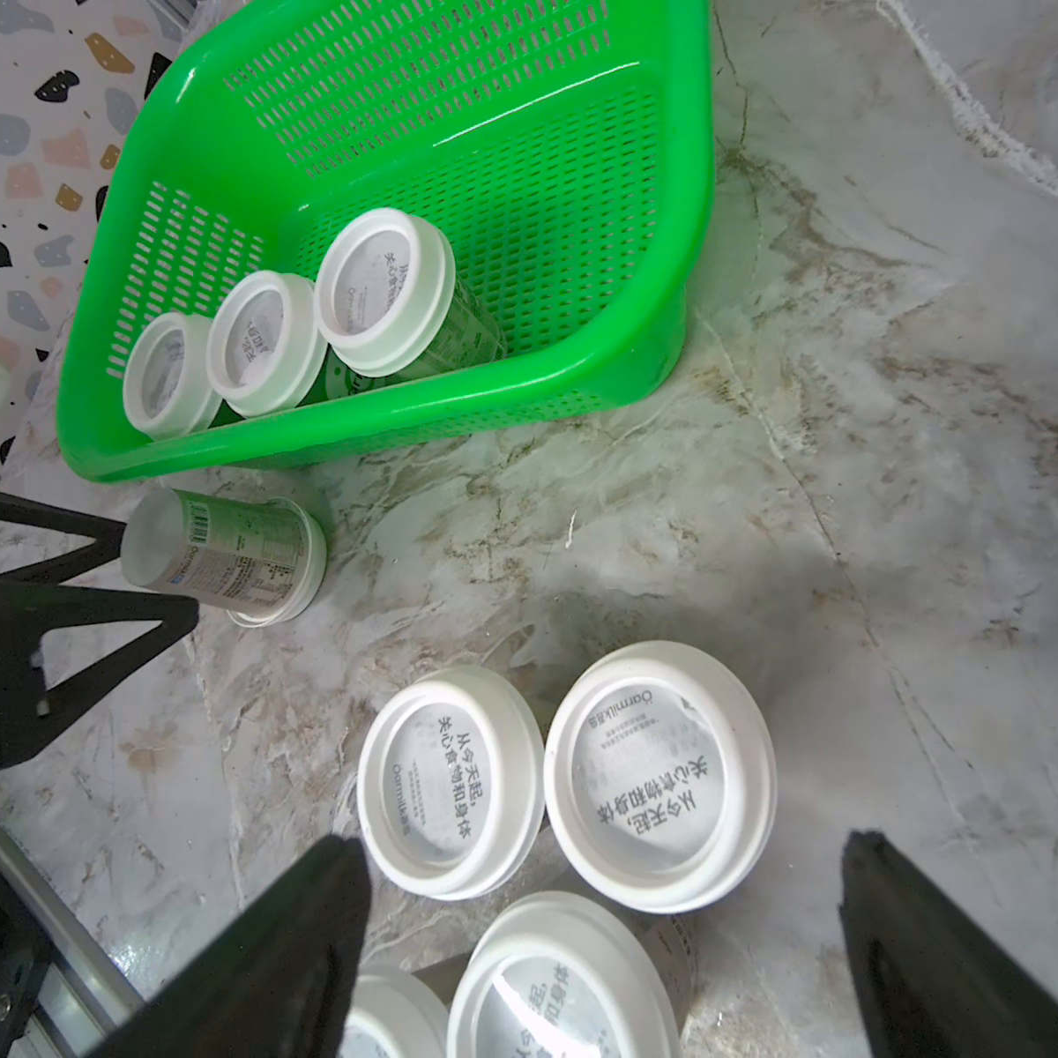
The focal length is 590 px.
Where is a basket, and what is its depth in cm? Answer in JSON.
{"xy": [513, 119], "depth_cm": 36.8}
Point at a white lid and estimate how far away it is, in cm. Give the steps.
Position in the image: (659, 751)
Opposite edges: (547, 777), (775, 777)
Apparent size = 775 - 547 = 228 px
Physical size ~ 6.8 cm
Depth = focal length * physical size / apparent size = 590 * 6.8 / 228 = 17.6 cm
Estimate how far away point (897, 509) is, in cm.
23.3
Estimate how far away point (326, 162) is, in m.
0.415
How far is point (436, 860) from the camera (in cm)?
20.0
